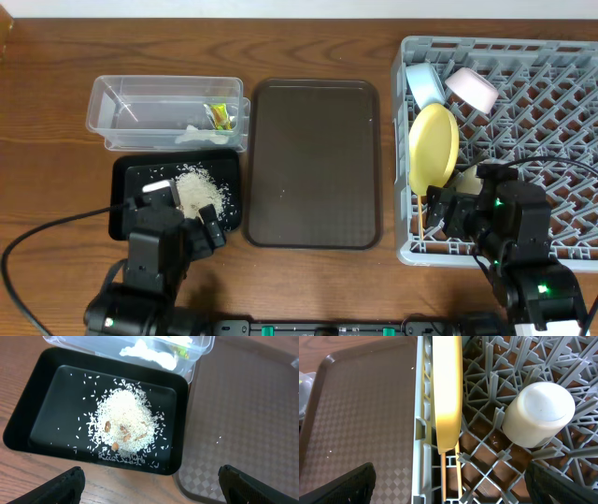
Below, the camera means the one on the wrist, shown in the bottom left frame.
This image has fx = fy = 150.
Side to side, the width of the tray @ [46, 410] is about 19.0 cm.
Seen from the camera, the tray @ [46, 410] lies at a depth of 27.6 cm.
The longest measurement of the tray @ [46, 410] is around 27.3 cm.
